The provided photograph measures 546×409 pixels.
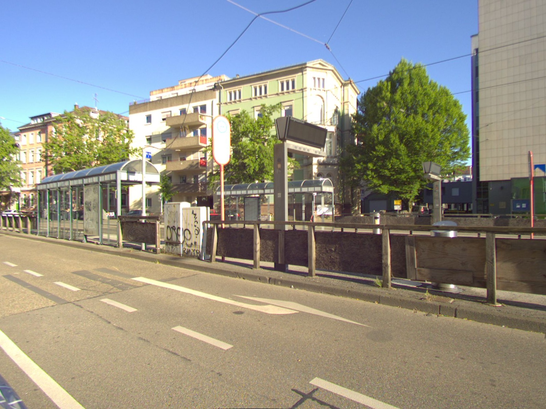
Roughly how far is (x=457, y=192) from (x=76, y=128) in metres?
64.4

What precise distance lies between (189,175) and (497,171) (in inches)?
1306

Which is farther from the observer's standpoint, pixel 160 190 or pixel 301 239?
pixel 160 190

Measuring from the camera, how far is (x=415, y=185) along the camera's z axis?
110 feet

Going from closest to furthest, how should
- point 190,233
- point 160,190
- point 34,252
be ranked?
1. point 190,233
2. point 34,252
3. point 160,190

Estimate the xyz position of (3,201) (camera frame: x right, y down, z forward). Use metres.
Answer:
(-50.41, -0.47, 61.40)

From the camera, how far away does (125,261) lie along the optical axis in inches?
358

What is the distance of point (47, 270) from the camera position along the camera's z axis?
8045 mm

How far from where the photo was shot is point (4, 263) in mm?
8978

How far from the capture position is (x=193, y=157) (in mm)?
42111

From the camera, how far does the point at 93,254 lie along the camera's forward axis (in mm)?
10739

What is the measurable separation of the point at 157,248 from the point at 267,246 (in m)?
5.87

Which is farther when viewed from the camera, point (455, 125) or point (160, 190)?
point (160, 190)

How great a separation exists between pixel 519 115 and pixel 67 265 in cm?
3850

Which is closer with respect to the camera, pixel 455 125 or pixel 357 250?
pixel 357 250

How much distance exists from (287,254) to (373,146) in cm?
2738

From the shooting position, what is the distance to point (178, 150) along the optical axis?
42.4m

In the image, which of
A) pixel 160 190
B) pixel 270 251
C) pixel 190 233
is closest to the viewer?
pixel 270 251

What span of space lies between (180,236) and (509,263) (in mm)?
7108

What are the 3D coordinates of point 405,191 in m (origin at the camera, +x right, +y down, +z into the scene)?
(11.98, -1.18, 31.53)

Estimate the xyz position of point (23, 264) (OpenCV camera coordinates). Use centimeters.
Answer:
(-668, 157, 881)

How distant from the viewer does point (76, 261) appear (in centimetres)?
926

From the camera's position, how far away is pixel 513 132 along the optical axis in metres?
33.1
